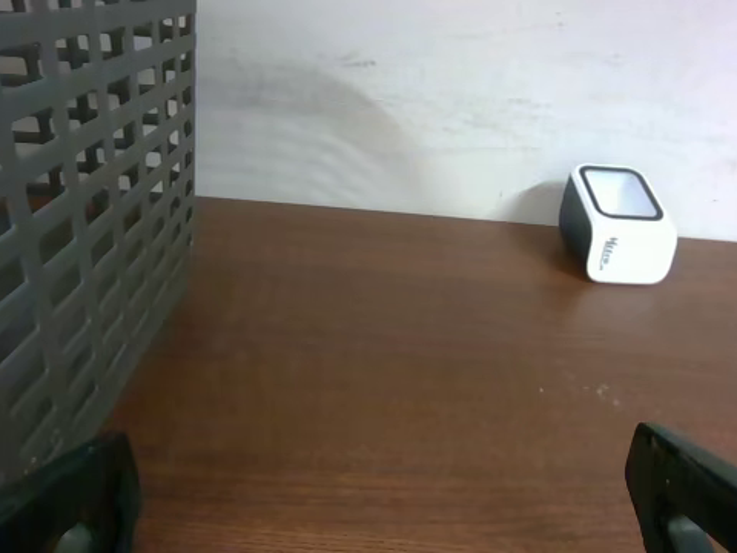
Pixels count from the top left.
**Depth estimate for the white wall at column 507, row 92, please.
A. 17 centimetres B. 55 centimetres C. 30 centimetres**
B. 55 centimetres

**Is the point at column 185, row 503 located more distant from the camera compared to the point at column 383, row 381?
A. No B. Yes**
A. No

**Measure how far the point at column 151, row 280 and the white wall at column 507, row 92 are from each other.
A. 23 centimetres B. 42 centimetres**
B. 42 centimetres

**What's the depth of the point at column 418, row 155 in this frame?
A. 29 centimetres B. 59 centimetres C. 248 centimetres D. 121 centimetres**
B. 59 centimetres

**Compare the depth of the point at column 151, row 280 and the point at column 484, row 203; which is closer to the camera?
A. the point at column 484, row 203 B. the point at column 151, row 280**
B. the point at column 151, row 280

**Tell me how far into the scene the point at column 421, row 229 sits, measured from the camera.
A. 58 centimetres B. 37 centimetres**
A. 58 centimetres

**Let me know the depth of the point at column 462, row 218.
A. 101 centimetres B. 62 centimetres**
B. 62 centimetres

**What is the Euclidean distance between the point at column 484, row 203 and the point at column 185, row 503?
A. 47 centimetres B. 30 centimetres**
A. 47 centimetres

